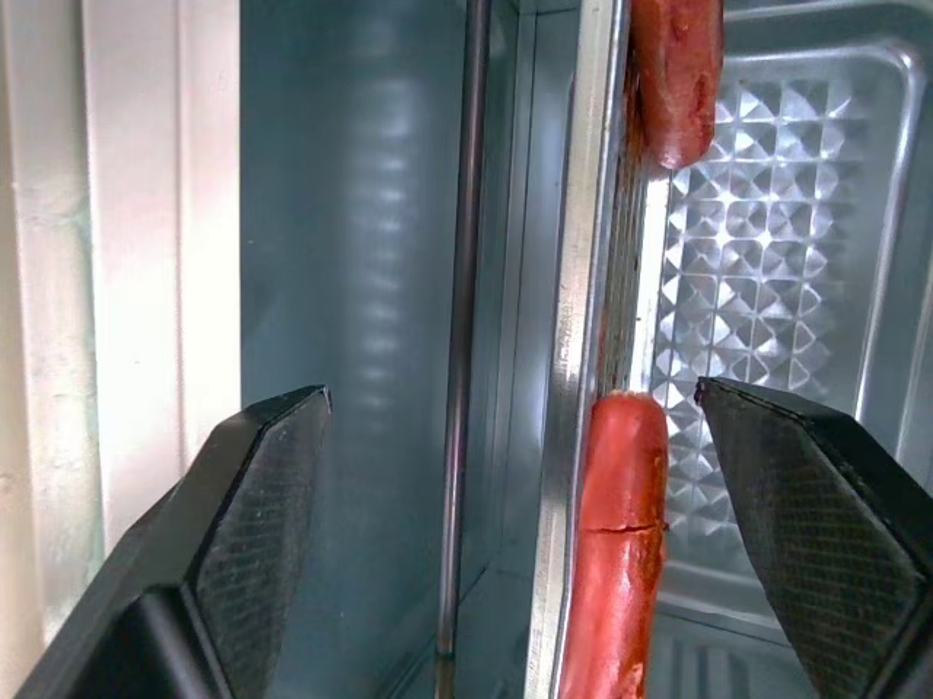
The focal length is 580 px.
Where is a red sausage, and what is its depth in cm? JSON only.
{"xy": [620, 539], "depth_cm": 11.1}
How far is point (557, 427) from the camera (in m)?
0.107
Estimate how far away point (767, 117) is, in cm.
23.1
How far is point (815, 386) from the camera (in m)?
0.237
